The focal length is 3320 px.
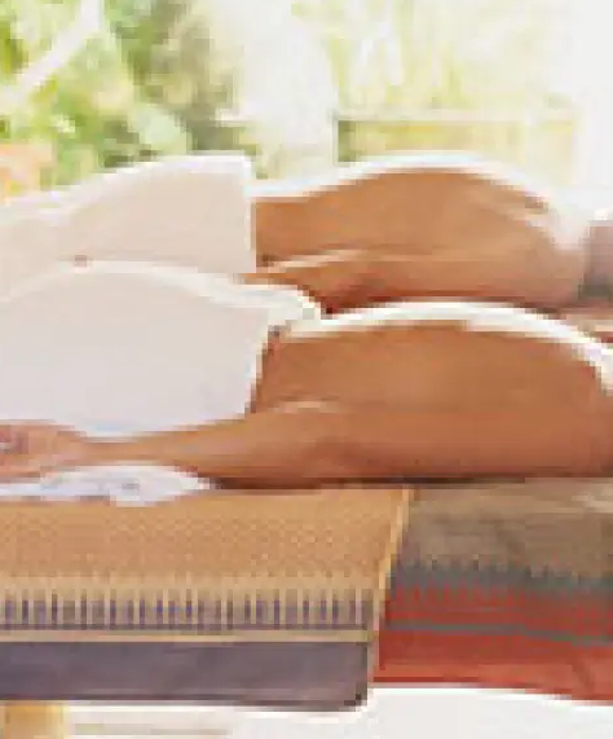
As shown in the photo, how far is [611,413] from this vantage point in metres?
3.39

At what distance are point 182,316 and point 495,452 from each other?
0.39m

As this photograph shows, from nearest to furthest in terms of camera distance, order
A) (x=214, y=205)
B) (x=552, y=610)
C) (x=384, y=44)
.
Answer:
(x=552, y=610), (x=214, y=205), (x=384, y=44)

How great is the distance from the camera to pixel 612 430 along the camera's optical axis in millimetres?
3386

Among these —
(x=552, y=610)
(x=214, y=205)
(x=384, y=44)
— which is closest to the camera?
(x=552, y=610)

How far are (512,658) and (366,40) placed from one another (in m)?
4.77

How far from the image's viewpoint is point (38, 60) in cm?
767

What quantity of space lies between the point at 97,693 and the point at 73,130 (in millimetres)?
4758

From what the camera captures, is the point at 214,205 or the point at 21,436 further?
the point at 214,205

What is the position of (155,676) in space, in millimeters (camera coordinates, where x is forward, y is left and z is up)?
(3091, 140, -285)

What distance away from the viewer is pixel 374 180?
15.6ft

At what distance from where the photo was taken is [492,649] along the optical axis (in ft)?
10.1

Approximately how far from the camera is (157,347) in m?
3.45

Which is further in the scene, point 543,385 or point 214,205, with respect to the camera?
point 214,205

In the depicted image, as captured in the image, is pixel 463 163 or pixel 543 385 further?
pixel 463 163

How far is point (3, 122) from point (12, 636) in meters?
4.65

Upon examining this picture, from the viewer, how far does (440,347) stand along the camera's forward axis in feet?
11.1

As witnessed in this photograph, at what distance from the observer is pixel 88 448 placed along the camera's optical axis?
3.33 metres

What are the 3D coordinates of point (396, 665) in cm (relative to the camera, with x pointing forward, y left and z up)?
(310, -8, -28)

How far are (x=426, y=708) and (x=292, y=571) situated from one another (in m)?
1.56

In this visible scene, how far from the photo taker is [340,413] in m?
3.34

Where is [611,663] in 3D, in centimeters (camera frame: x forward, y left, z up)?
(306, -28, -27)

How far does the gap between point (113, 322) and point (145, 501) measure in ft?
0.90
